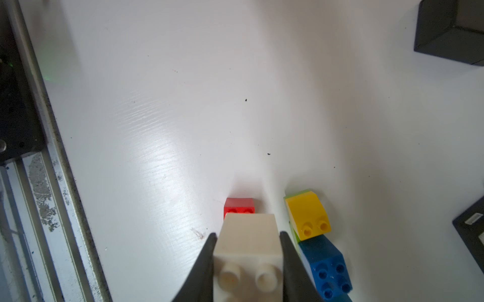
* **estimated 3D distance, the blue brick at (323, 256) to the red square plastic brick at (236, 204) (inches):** 3.6
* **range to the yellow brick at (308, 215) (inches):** 6.6
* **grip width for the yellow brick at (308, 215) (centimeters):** 3.5
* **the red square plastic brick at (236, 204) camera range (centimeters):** 18.1
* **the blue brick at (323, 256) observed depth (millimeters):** 155
